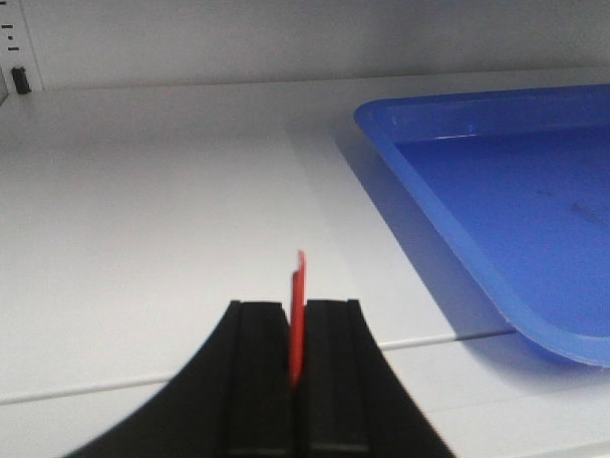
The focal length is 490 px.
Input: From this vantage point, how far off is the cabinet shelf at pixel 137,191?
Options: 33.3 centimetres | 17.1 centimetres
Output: 33.3 centimetres
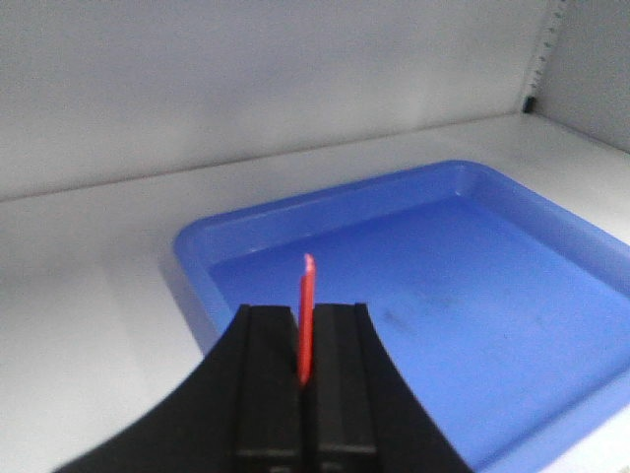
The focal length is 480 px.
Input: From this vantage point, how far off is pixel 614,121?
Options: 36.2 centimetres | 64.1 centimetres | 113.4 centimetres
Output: 64.1 centimetres
